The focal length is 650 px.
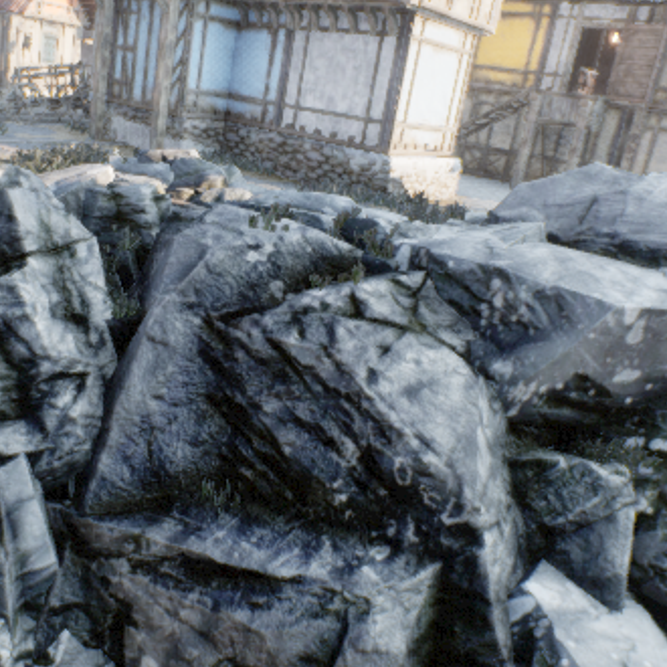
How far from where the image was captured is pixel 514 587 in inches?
350

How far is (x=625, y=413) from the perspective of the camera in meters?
10.2

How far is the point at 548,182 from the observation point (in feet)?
39.8

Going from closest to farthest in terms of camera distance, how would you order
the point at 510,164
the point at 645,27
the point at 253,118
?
the point at 253,118
the point at 645,27
the point at 510,164

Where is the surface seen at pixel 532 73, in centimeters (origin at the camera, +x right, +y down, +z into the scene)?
(637, -852, 2109)

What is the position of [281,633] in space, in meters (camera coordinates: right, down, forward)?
(-0.64, 3.27, 7.70)

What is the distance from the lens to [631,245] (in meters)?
11.2

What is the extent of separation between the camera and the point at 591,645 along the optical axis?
28.4 feet

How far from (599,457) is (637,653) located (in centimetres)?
234

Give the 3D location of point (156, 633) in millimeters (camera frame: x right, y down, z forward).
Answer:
(-2166, 3525, 8068)

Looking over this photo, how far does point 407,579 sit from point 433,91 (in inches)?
411

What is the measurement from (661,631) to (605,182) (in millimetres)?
6972

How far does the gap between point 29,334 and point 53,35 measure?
22722mm

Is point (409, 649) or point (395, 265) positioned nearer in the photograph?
point (409, 649)

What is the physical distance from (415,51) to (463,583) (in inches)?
394

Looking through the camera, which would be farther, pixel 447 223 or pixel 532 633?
pixel 447 223

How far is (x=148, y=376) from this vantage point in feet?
27.5

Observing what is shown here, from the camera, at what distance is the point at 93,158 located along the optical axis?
11.0 meters

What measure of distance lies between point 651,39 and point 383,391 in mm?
16473

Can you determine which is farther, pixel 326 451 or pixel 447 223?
pixel 447 223

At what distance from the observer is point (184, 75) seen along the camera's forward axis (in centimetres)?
1455

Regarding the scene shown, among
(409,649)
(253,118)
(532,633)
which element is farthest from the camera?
(253,118)

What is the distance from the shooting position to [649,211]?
11.5 meters
